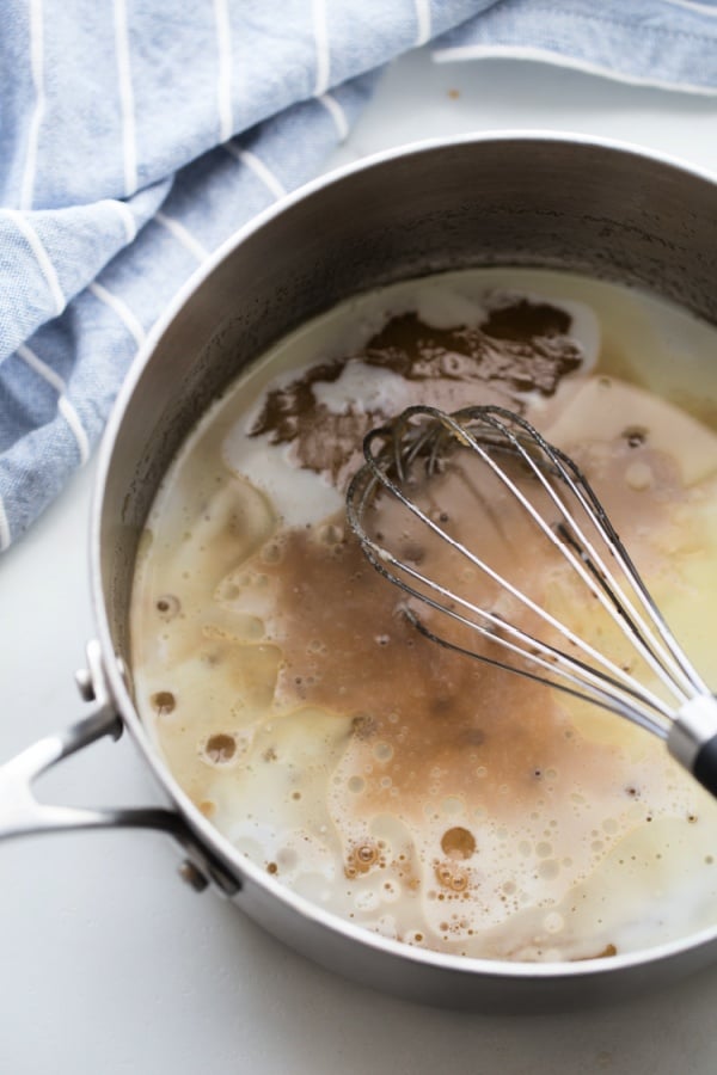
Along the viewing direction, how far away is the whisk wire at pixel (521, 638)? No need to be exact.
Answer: 20 in
